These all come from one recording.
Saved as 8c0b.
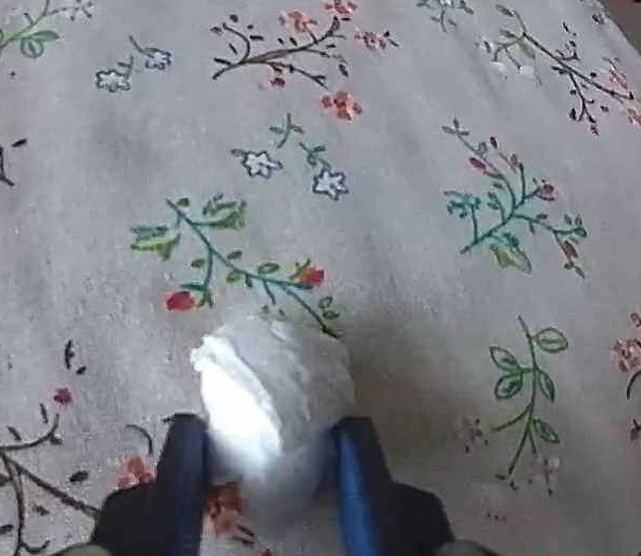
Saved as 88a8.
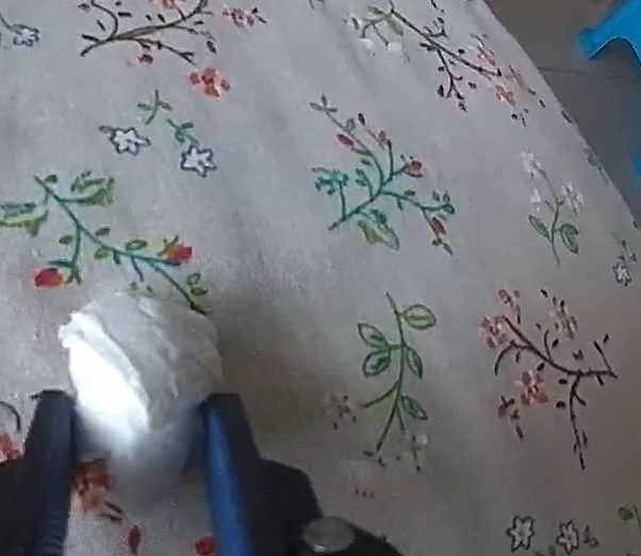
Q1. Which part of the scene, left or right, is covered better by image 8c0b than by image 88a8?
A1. left

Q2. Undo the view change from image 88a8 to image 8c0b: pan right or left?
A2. right

